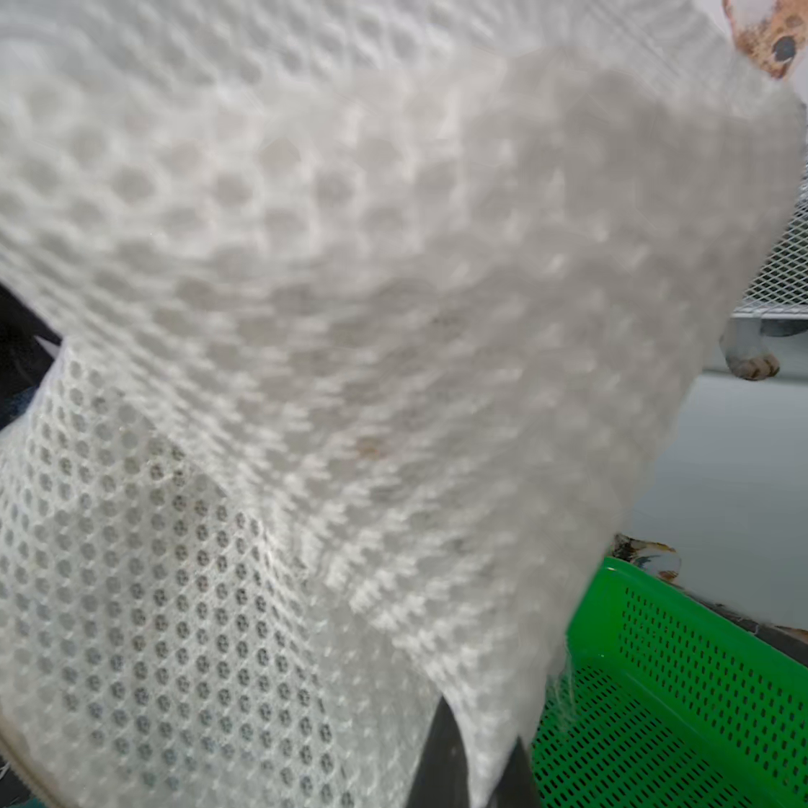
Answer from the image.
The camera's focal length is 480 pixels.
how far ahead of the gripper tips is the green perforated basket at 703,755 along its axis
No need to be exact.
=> 8 inches
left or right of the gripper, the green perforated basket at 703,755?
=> Right
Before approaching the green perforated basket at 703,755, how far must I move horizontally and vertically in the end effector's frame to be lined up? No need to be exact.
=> 8 inches right / 12 inches down
